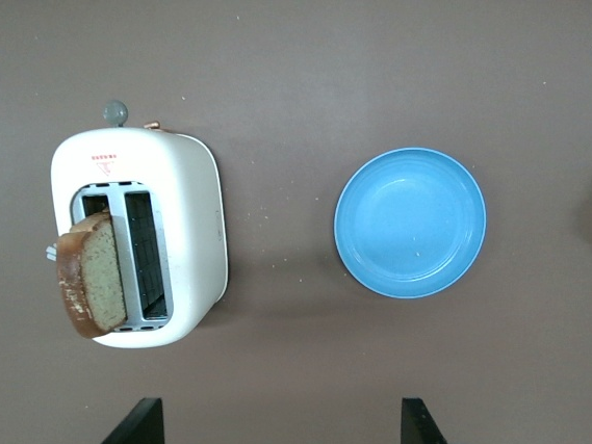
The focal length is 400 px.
Pretend the robot grabs the toaster and brings it to the blue plate near <411, 212>. Does the gripper carry it left or right in the frame? -> right
Is the blue plate near <411, 212> under 30 cm across? Reply YES or NO. -> YES
